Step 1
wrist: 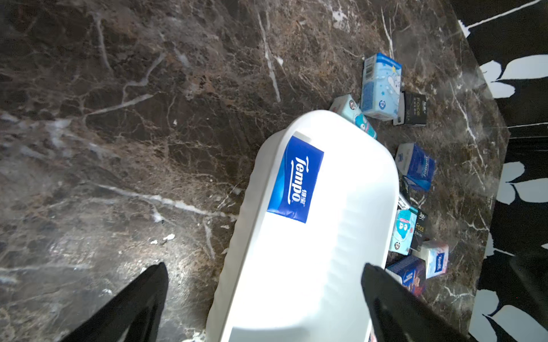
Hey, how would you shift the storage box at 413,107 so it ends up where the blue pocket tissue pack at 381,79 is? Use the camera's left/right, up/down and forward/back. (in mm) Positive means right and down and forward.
-80, -21, -50
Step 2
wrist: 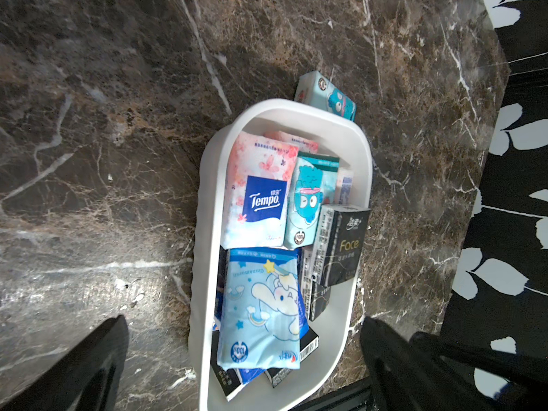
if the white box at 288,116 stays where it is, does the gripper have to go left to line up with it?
no
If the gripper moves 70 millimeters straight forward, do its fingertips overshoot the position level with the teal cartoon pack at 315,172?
no
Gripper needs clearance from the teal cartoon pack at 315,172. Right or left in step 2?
left
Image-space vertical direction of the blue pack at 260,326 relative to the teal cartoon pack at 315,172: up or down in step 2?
down
